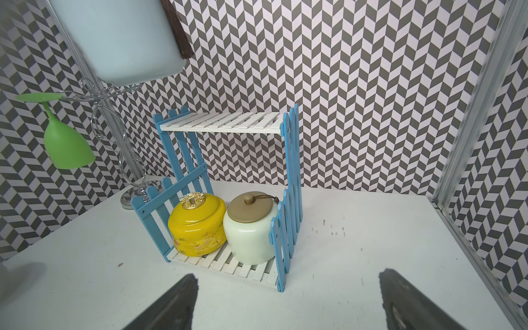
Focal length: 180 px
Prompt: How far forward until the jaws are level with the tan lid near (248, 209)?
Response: About 24.7 centimeters.

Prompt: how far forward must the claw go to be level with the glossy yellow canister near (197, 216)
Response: Something like 25.0 centimeters.

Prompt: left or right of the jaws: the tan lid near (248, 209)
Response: Confirmed: left.

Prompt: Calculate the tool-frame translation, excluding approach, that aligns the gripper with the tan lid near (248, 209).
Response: It's 6.2 centimeters left and 14.7 centimeters down in the gripper's frame.

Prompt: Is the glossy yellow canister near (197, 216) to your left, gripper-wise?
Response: yep

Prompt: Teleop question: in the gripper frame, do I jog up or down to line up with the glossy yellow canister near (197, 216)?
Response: It's down.

